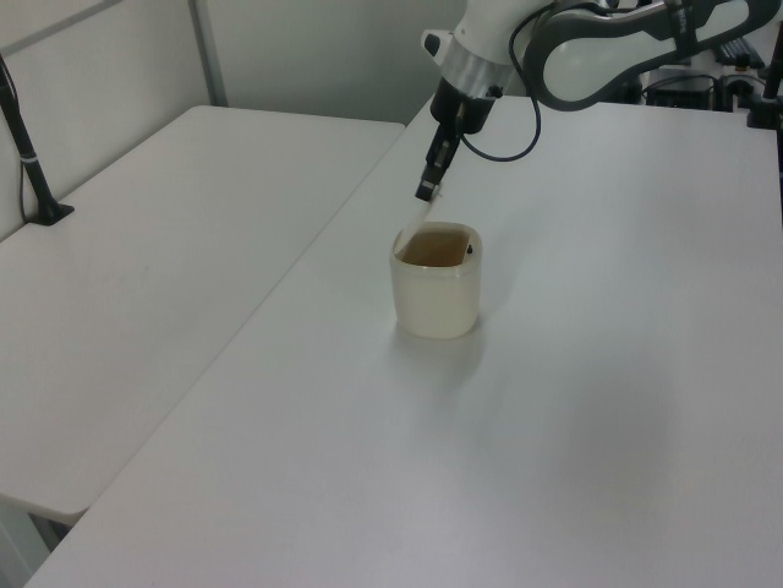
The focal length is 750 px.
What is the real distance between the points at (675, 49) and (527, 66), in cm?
15.1
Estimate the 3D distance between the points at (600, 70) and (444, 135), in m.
0.233
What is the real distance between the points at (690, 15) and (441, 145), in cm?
33.1
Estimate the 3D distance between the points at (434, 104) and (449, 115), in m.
0.028
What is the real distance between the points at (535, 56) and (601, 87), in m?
0.077
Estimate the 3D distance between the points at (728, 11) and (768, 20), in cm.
5.1
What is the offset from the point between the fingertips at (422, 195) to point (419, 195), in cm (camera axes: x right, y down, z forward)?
-0.6, 0.2, -1.3
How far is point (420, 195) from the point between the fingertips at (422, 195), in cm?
1.4
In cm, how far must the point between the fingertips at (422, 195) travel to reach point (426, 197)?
1.5
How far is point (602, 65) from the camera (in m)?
0.777
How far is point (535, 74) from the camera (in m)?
0.801
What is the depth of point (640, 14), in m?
0.763
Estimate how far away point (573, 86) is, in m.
0.789
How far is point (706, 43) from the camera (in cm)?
76.6
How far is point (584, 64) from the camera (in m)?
0.775
